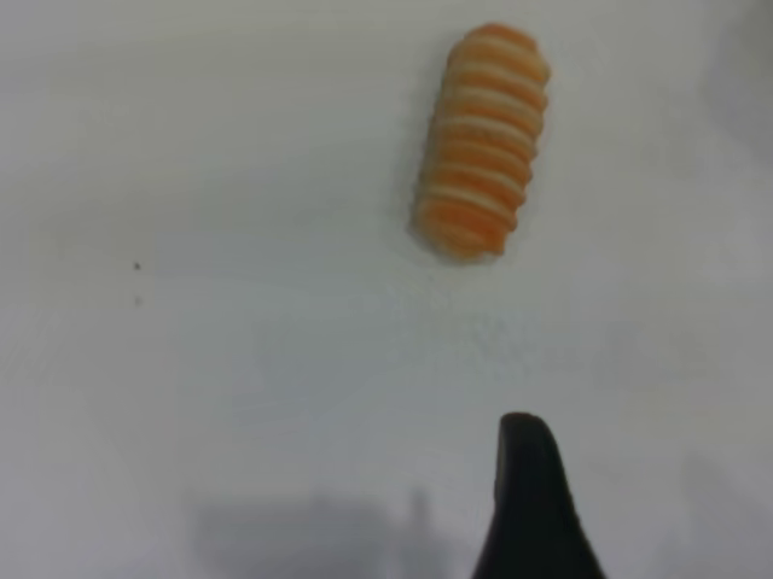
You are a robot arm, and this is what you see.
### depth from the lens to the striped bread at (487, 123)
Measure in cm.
35.7 centimeters.

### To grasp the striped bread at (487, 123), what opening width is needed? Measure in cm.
5.4 centimeters.

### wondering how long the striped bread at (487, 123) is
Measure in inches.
4.5 inches.

